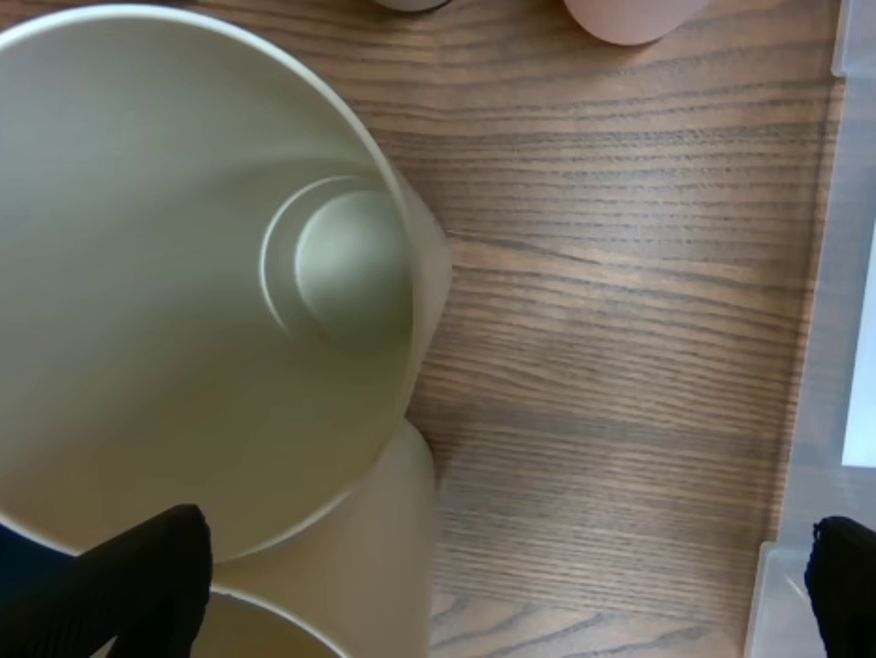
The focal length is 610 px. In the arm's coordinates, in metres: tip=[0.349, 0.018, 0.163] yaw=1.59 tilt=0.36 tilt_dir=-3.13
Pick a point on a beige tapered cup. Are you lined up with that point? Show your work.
Beige tapered cup: pixel (179, 251)
Where the gripper would land: (511, 361)
Error right in the picture ≈ -0.099 m
Error up in the picture ≈ 0.046 m
Picture right, in the arm's axes = (cos(yaw), sin(yaw)) = (cos(1.59), sin(1.59)) = (-0.019, 1.000)
Picture up, in the arm's axes = (-sin(yaw), cos(yaw)) = (-1.000, -0.019)
Move = error right × picture right + error up × picture up = -0.099 × (-0.019, 1.000) + 0.046 × (-1.000, -0.019) = (-0.044, -0.100) m
Goal = tip + move = (0.349, 0.018) + (-0.044, -0.100) = (0.305, -0.082) m
Length of the move = √((-0.044)² + (-0.100)²) = 0.109 m
Lined up (within 0.02 m)? 0.109 ≥ 0.02, so no
